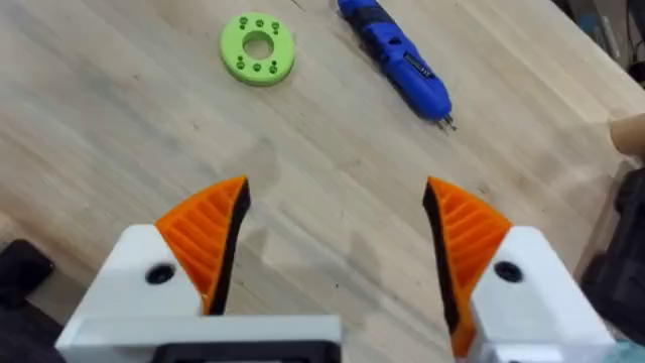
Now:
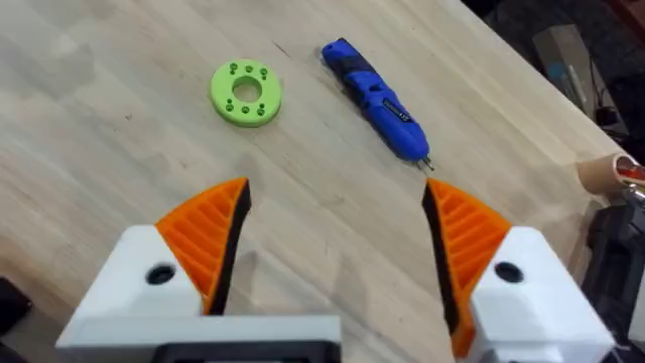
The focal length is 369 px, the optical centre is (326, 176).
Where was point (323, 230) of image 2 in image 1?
[339, 192]
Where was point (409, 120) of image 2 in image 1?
[431, 76]
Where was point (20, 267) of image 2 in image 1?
[40, 230]
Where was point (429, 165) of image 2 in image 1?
[451, 125]
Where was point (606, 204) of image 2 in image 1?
[638, 165]
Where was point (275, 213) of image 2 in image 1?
[290, 175]
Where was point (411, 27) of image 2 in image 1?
out of view
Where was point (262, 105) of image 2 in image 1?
[274, 62]
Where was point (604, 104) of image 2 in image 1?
[639, 58]
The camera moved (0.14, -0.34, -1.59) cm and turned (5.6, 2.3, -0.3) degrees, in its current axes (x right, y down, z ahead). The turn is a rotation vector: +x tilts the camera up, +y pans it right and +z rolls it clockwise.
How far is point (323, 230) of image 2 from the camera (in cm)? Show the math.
In image 1: (339, 192)
Lens distortion: small
Without the rotation = (339, 192) rotated by (-5.6, -2.3, 0.3) degrees = (324, 228)
Shift in y = 228 - 230 = -2 px, too small to triangulate
Depth ~ 47.1 cm
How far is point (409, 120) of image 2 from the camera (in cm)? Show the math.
In image 1: (431, 76)
Lens distortion: small
Without the rotation = (431, 76) rotated by (-5.6, -2.3, 0.3) degrees = (414, 115)
Shift in x = 414 - 409 = 5 px, too small to triangulate
Depth ~ 49.9 cm
